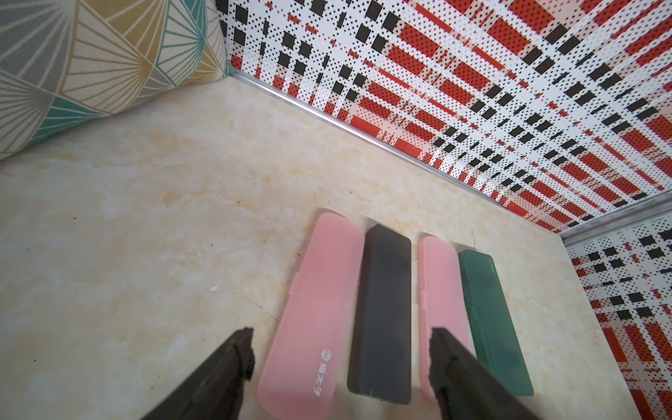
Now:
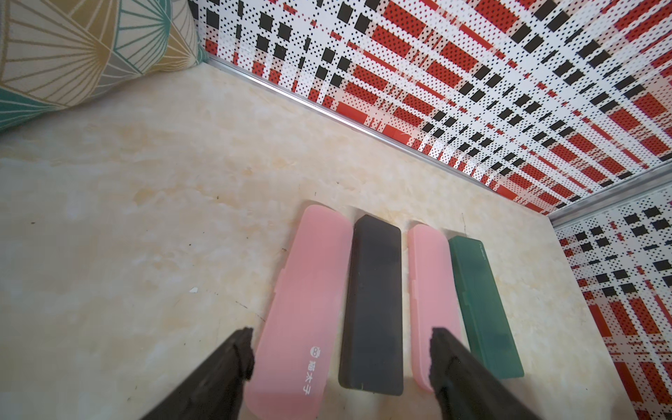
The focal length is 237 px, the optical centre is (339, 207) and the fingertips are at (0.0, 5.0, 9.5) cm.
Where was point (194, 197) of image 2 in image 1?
[216, 201]
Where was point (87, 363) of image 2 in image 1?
[115, 351]
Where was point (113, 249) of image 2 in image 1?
[142, 246]
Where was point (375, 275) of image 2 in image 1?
[385, 284]
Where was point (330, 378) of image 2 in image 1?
[339, 382]
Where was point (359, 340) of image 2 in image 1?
[369, 347]
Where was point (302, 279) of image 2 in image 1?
[314, 284]
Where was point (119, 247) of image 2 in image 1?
[148, 244]
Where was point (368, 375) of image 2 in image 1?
[376, 381]
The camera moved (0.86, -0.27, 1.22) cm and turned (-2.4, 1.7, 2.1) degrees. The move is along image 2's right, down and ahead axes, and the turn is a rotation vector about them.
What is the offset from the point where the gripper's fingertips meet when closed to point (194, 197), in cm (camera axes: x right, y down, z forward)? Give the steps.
In image 1: (216, 201)
Lens distortion: small, but non-square pixels can throw off triangulation
Estimated depth ≈ 27.1 cm
Right of the camera = (x − centre x) × depth / focal length = (194 − 339) × 27.1 / 237 = -16.6 cm
Down from the camera = (y − centre y) × depth / focal length = (197 − 207) × 27.1 / 237 = -1.1 cm
From the fingertips = (right, down, depth) − fingertips = (-16.6, -1.1, 27.1) − (0.0, 5.0, 9.5) = (-16.6, -6.1, 17.6) cm
Would the fingertips close on that exact spot? no
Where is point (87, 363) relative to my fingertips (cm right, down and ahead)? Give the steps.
In image 1: (115, 351)
Lens distortion: small
Corrected for the turn = (115, 351) rotated by (2.4, -1.7, -2.1) degrees = (113, 350)
Shift in x = 113 − 87 = 26 px
Pixels from centre = 113 − 339 = -226 px
Depth = (focal length × move right − pixels from centre × move ahead) / shift = (237 × 0.86 − (-226) × 1.22) / 26 = (203.82 − (-275.72)) / 26 = 479.54 / 26 = 18.4 cm
Right of the camera ≈ -19.7 cm
Down from the camera ≈ 11.3 cm
From the fingertips = (right, down, depth) − fingertips = (-19.7, 11.3, 18.4) − (0.0, 5.0, 9.5) = (-19.7, 6.3, 8.9) cm
Would the fingertips close on that exact spot? no
